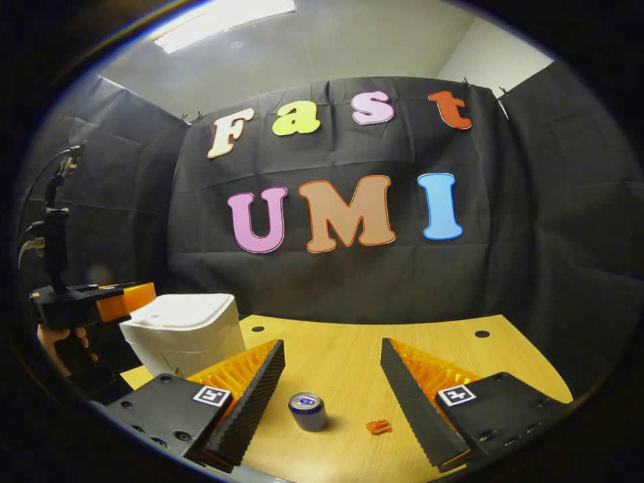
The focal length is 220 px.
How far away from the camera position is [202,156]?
40.22 inches

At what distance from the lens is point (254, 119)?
97.5 cm

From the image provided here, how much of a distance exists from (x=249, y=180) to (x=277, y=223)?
0.280 m

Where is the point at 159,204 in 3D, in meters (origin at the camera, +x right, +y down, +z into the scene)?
(-0.892, -0.260, 0.961)

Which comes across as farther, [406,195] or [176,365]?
[406,195]

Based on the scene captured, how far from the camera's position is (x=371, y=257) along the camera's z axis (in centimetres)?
82.8

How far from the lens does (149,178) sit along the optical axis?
868 millimetres

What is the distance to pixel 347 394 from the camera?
0.386 m

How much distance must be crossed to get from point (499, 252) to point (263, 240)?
1008mm

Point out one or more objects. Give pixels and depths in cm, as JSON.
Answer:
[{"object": "blue pop can", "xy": [308, 410], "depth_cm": 24.2}, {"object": "small orange crumpled paper", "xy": [379, 426], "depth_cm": 25.8}, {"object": "wooden desktop", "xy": [335, 349], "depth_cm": 62.6}]

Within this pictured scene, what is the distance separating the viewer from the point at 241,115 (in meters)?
0.980

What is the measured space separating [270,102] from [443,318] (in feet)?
4.797

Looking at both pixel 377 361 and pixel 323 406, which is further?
pixel 377 361

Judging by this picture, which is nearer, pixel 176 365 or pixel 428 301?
pixel 176 365

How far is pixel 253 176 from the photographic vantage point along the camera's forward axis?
3.103 feet

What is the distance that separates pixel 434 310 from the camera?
30.15 inches

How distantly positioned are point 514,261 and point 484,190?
1.215 feet

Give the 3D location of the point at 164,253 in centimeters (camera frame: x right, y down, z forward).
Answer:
(-86.8, 4.6, 98.7)
